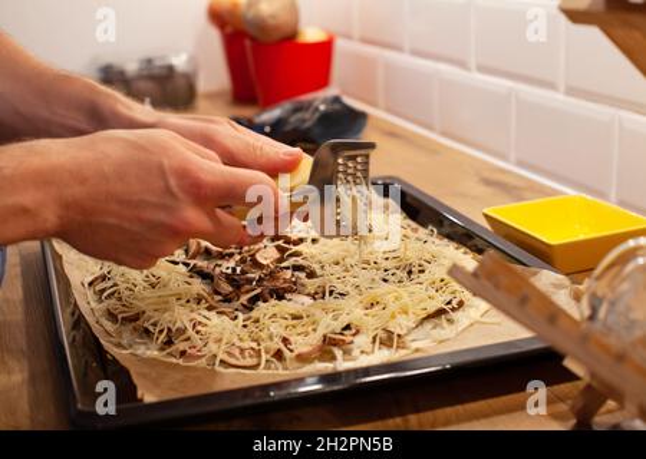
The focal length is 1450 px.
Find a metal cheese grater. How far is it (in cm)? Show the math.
Pixel: (345, 181)
Opposite edges: (340, 234), (345, 141)
Size in the image = √((345 - 340)² + (234 - 141)²) = 93 px
Actual size ≈ 8.7 cm
Depth = focal length · actual size / size in the image = 1450 · 8.7 / 93 = 135.6 cm
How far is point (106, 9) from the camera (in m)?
2.350
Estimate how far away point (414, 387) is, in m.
1.168
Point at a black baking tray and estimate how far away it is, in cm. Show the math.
Pixel: (138, 413)
Opposite edges: (69, 383), (547, 267)
Size in the image = √((547 - 69)² + (383 - 267)²) = 492 px
Actual size ≈ 40.0 cm
Depth = focal length · actual size / size in the image = 1450 · 40.0 / 492 = 117.9 cm
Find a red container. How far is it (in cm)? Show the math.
Pixel: (289, 68)
Opposite edges: (253, 76), (330, 59)
Size in the image = √((330 - 253)² + (76 - 59)²) = 79 px
Actual size ≈ 11.9 cm
Depth = focal length · actual size / size in the image = 1450 · 11.9 / 79 = 218.4 cm
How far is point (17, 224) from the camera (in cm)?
116.7
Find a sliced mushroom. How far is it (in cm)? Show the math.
Pixel: (241, 356)
Opposite edges: (221, 356), (259, 357)
Size in the image = √((259 - 221)² + (357 - 356)²) = 38 px
Actual size ≈ 3.1 cm
Depth = focal length · actual size / size in the image = 1450 · 3.1 / 38 = 118.3 cm
